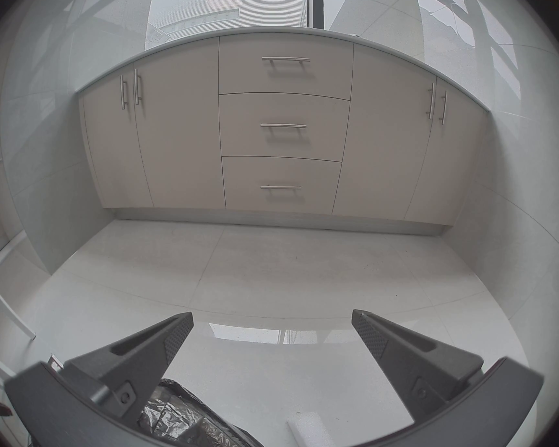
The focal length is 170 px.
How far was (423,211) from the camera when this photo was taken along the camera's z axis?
2.244ft

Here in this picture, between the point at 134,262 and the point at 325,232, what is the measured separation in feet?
2.76

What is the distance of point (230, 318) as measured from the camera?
1.296 ft

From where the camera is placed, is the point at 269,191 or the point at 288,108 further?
the point at 269,191

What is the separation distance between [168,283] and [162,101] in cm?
66.3

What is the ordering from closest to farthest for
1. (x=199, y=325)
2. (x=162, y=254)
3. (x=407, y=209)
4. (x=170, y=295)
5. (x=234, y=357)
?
(x=234, y=357) → (x=199, y=325) → (x=170, y=295) → (x=162, y=254) → (x=407, y=209)

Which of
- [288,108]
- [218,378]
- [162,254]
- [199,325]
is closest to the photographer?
[218,378]

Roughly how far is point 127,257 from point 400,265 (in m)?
1.14

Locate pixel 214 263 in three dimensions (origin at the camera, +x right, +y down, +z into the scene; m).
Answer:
(-0.234, 0.143, 0.568)

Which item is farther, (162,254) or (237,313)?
(162,254)

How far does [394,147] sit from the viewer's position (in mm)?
551

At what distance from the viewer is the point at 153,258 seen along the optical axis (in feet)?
1.82

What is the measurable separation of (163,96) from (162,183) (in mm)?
359

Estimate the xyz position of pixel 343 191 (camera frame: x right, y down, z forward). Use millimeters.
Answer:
(254, -129, 650)

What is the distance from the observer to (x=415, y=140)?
52.8 cm

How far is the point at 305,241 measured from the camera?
2.357 feet

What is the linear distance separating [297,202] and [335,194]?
0.15 m

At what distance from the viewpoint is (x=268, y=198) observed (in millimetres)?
672

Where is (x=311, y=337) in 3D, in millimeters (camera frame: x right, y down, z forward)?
(83, 283, 366)

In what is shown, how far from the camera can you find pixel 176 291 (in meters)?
0.44

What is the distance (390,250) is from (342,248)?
24.3 cm

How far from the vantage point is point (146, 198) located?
664 millimetres

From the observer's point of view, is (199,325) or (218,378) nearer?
(218,378)
